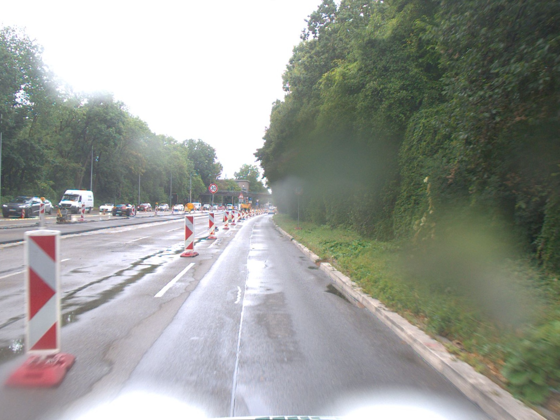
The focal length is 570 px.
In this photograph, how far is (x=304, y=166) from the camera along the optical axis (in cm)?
5441

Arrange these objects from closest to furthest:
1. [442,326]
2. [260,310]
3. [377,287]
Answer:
[442,326] < [260,310] < [377,287]

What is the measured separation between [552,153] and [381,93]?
32.8 feet

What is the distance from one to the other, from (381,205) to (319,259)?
24.8ft

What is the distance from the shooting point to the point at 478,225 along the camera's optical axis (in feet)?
50.9

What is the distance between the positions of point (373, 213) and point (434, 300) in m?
16.0

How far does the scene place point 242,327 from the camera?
7.30 metres

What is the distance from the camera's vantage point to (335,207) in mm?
37107

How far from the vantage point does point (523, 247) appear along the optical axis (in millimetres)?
14770

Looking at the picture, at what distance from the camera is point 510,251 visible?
1483 centimetres

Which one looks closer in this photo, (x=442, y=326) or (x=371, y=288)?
(x=442, y=326)

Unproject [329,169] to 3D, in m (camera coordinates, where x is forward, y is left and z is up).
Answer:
(36.15, -3.16, 2.45)

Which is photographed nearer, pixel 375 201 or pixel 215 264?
pixel 215 264

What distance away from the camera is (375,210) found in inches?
825

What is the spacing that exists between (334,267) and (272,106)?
44.7m

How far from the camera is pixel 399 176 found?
22.4m

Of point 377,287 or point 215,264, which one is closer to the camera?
point 377,287

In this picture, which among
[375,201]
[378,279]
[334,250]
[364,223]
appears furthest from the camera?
[364,223]

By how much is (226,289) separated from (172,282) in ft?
4.50

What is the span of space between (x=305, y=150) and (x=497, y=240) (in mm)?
31842

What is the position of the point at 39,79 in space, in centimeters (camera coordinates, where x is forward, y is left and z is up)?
(5220, 2245, 1158)

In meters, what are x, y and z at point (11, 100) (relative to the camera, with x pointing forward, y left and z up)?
(53.53, 25.70, 9.95)

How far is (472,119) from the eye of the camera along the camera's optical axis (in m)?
11.3
